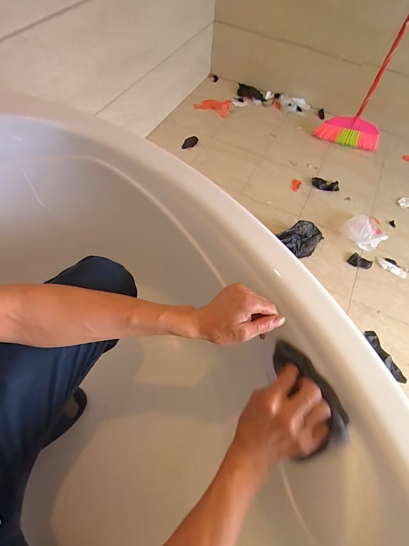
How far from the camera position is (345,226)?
1117mm

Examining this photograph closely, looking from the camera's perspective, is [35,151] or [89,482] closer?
[35,151]

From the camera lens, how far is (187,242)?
0.608 meters

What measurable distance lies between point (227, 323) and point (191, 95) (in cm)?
164.2

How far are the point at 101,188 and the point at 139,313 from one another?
344 mm

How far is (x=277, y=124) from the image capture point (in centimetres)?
145.6

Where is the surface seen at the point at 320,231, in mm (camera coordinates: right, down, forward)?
(494, -175, 1095)

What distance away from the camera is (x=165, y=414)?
65.3 centimetres

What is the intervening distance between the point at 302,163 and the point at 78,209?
1152 mm

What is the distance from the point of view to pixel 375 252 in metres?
1.078

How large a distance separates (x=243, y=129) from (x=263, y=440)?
4.843ft

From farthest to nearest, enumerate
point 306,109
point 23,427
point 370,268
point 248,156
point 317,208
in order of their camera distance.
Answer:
point 306,109
point 248,156
point 317,208
point 370,268
point 23,427

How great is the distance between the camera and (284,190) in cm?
123.7

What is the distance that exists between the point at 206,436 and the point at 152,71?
55.80 inches

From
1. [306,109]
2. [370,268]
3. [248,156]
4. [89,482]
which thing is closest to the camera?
[89,482]

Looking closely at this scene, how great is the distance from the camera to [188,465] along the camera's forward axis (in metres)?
0.607

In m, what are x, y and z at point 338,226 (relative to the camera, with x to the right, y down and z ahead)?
(0.601, -0.208, 1.150)

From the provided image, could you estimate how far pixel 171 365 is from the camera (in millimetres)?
697

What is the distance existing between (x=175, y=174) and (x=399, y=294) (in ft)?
3.295

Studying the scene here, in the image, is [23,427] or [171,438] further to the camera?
[171,438]

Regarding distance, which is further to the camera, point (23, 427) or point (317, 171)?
point (317, 171)

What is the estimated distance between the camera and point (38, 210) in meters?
0.568

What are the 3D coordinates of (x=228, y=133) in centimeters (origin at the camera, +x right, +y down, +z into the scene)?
(12.9, -75.1, 138.3)
